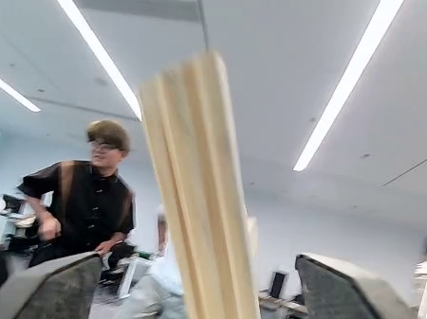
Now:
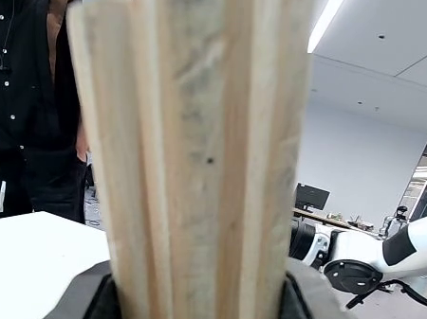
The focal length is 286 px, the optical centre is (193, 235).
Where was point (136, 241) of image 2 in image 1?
moved
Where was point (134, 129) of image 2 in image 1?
moved
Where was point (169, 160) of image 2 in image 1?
moved
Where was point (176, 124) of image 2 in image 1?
moved
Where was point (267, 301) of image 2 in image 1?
moved
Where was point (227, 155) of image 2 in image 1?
moved
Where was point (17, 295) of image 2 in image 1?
out of view
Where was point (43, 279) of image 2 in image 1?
out of view
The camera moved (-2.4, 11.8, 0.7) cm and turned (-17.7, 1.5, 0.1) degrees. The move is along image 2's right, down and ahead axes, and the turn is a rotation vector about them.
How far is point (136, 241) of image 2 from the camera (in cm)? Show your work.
Match in image 1: it moved, so can't triangulate
Depth ≈ 7.0 cm
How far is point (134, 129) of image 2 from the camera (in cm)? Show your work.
Match in image 1: it moved, so can't triangulate
Depth ≈ 6.3 cm
